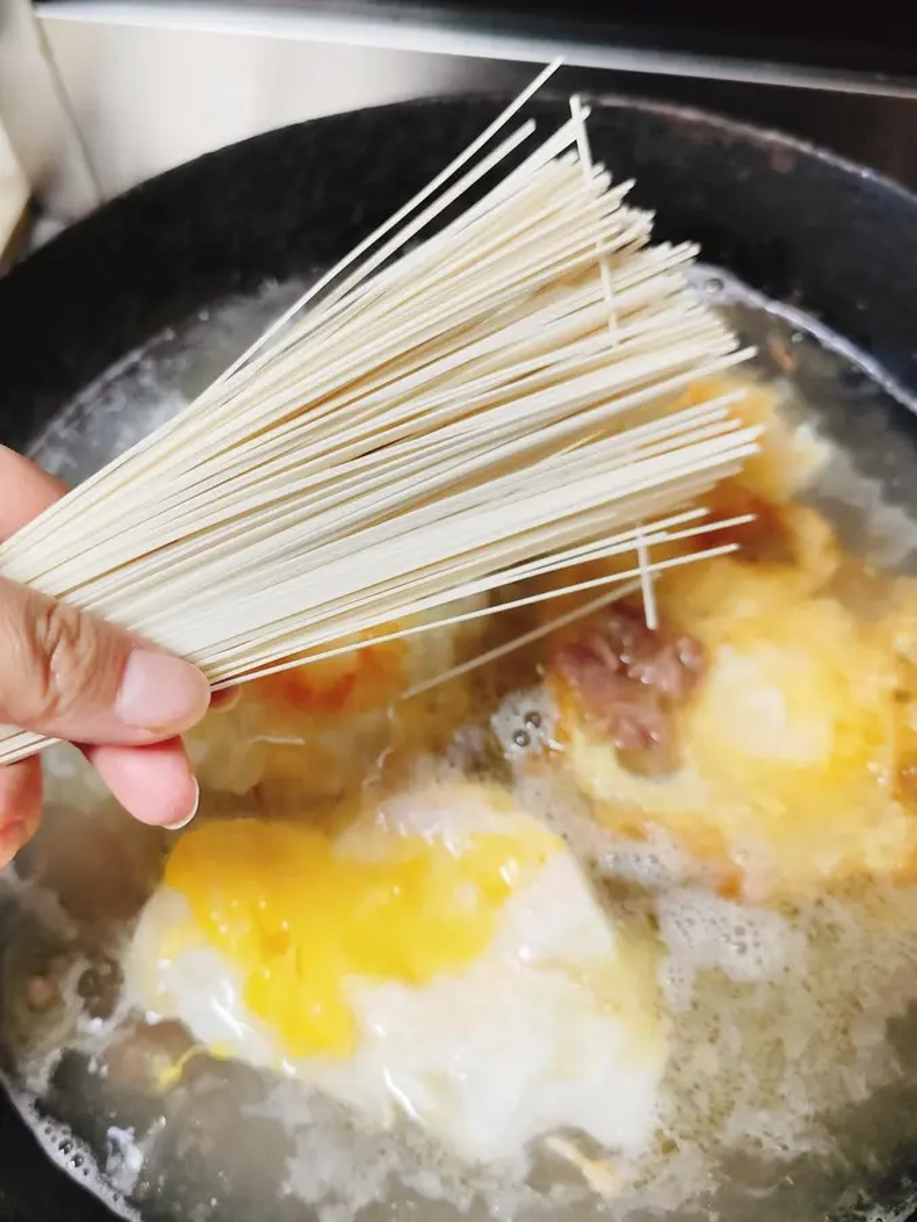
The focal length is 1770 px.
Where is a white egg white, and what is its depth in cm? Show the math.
Pixel: (454, 1025)
Edges: (128, 976), (666, 1050)
Apparent size = sqrt((666 - 128)**2 + (1050 - 976)**2) = 543 px
Real size ~ 9.8 cm
Distance from the camera = focal length * real size / apparent size = 1770 * 9.8 / 543 = 31.9 cm
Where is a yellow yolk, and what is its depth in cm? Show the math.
Pixel: (338, 915)
Edges: (170, 937), (559, 847)
Apparent size = sqrt((559 - 170)**2 + (937 - 847)**2) = 399 px
Real size ~ 7.3 cm
Distance from the camera = focal length * real size / apparent size = 1770 * 7.3 / 399 = 32.4 cm
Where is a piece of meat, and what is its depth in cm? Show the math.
Pixel: (632, 683)
Edges: (605, 611), (664, 770)
Apparent size = sqrt((664 - 605)**2 + (770 - 611)**2) = 170 px
Real size ~ 3.3 cm
Distance from the camera = focal length * real size / apparent size = 1770 * 3.3 / 170 = 34.4 cm
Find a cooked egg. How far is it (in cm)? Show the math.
Pixel: (413, 971)
Edges: (152, 898), (666, 1040)
Apparent size = sqrt((666 - 152)**2 + (1040 - 898)**2) = 533 px
Real size ~ 9.7 cm
Distance from the camera = focal length * real size / apparent size = 1770 * 9.7 / 533 = 32.2 cm
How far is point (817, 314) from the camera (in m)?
0.386
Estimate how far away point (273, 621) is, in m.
0.278
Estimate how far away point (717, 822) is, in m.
0.335
